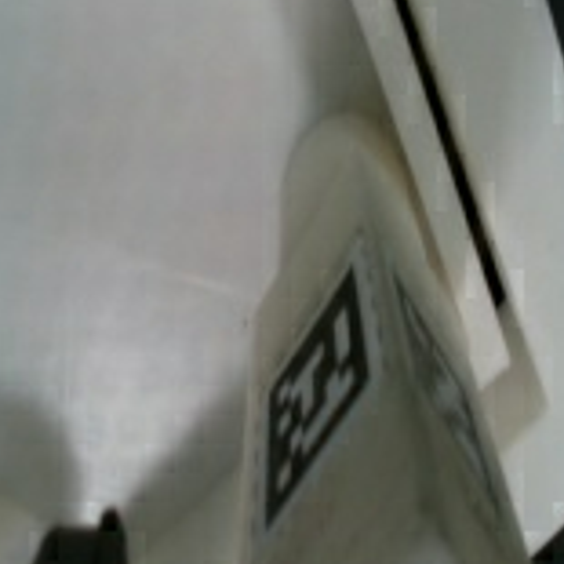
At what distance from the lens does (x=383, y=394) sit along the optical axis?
7.1 centimetres

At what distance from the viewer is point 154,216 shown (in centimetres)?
14.6

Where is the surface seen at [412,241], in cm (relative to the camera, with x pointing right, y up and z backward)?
(2.7, 0.5, -11.5)

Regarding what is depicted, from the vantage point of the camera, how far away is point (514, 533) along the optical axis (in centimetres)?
8.1

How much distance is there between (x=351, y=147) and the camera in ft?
0.395

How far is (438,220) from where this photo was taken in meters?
0.117

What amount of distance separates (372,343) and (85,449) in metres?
0.110

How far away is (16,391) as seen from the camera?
0.159m

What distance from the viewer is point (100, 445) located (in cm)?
16.3

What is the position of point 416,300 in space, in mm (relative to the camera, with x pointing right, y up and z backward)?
(22, -2, -94)

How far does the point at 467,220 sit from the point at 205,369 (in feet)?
0.240

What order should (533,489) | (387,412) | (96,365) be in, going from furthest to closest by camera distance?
(96,365) → (533,489) → (387,412)

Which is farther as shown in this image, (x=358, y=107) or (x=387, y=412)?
(x=358, y=107)

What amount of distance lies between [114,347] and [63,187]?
0.027 m

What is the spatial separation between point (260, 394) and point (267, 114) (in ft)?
0.165

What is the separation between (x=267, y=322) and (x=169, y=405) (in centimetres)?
5.5

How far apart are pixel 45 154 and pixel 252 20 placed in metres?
0.053

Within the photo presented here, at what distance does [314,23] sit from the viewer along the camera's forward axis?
13.3 centimetres

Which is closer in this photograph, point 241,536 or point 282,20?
point 241,536

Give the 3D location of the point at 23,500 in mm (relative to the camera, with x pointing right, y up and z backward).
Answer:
(-72, -34, -168)

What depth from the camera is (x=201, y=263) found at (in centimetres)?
14.9

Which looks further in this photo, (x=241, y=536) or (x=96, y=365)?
(x=96, y=365)

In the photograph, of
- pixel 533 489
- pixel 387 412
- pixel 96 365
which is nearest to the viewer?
pixel 387 412
